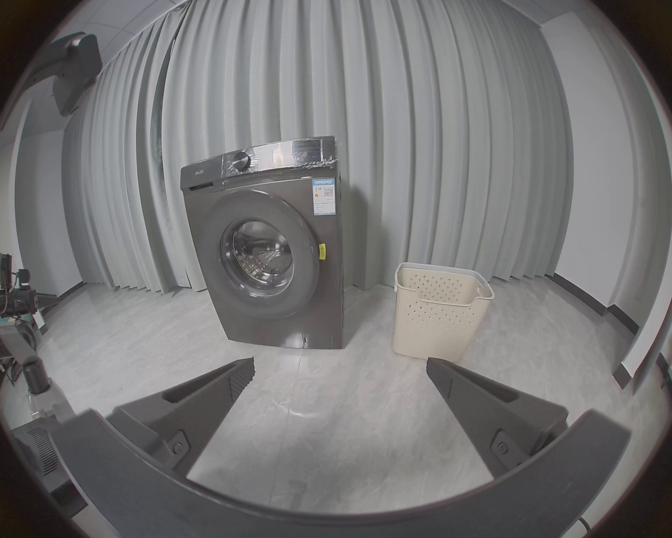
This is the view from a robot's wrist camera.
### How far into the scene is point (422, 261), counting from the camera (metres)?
1.195 m.

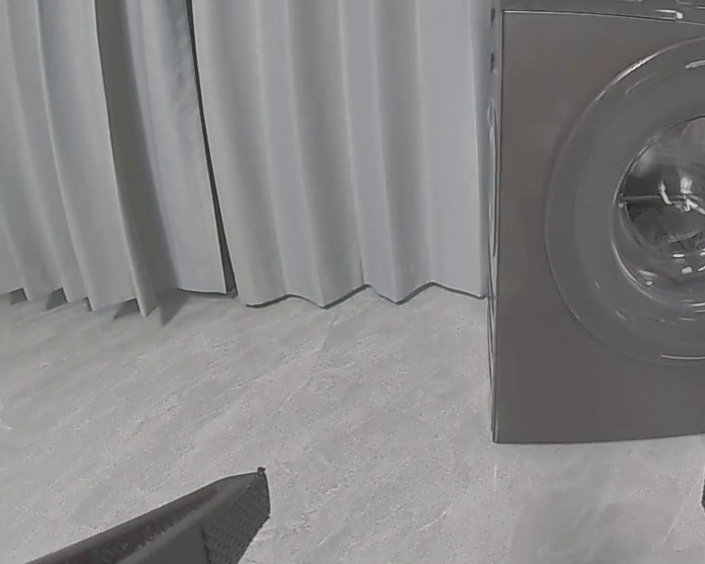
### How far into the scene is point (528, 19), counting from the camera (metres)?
0.466 m.

